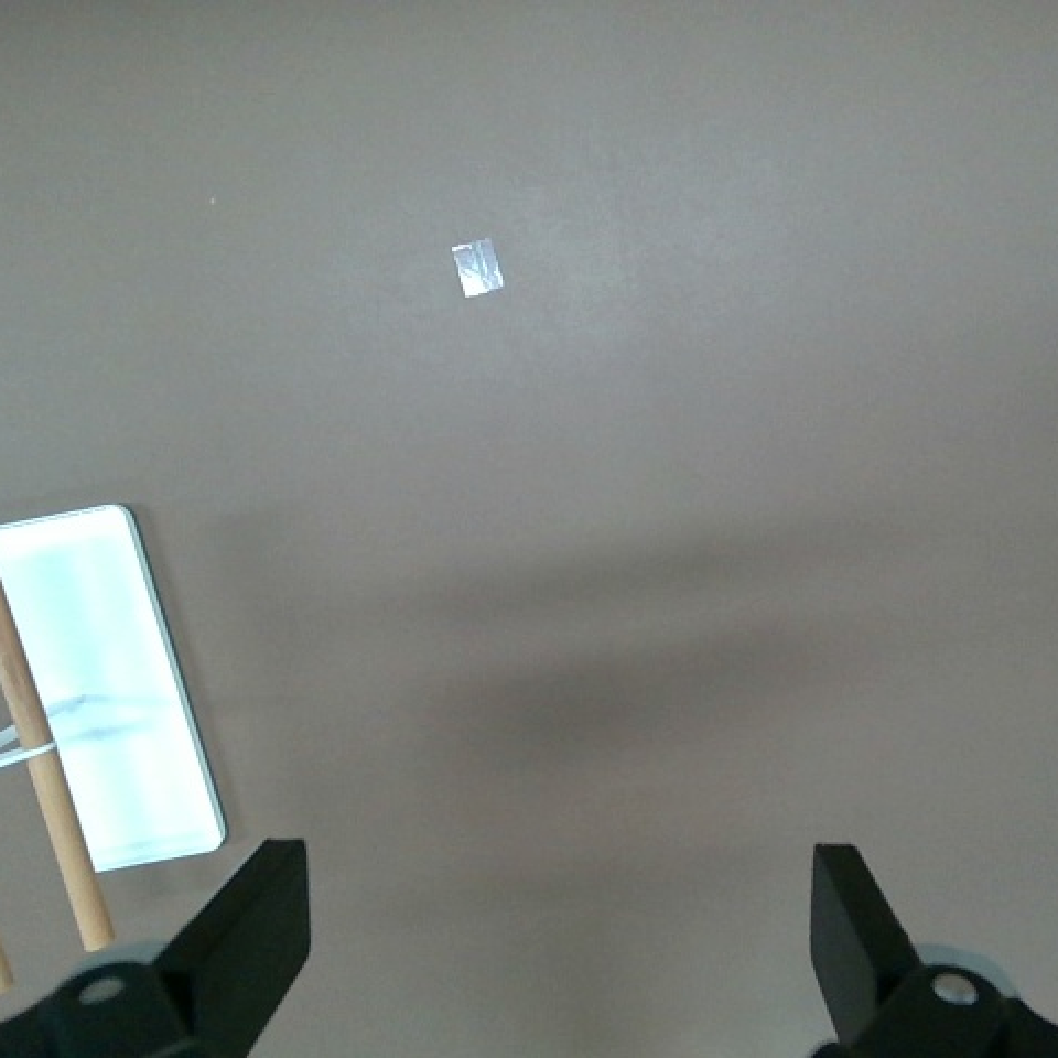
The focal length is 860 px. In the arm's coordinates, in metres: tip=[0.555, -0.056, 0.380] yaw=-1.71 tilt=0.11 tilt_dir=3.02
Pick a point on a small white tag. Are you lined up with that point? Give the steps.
Small white tag: pixel (474, 258)
Where the gripper would land: (599, 513)
Gap right in the picture ≈ -0.072 m
Gap up in the picture ≈ 0.156 m
Picture right, in the arm's axes = (cos(yaw), sin(yaw)) = (cos(-1.71), sin(-1.71)) = (-0.139, -0.990)
Picture up, in the arm's axes = (-sin(yaw), cos(yaw)) = (0.990, -0.139)
Move = gap right × picture right + gap up × picture up = -0.072 × (-0.139, -0.990) + 0.156 × (0.990, -0.139) = (0.164, 0.050) m
Target = tip + move = (0.555, -0.056) + (0.164, 0.050) = (0.719, -0.006) m
Length of the move = √(0.164² + 0.050²) = 0.171 m
Lined up (within 0.02 m)? 0.171 ≥ 0.02, so no
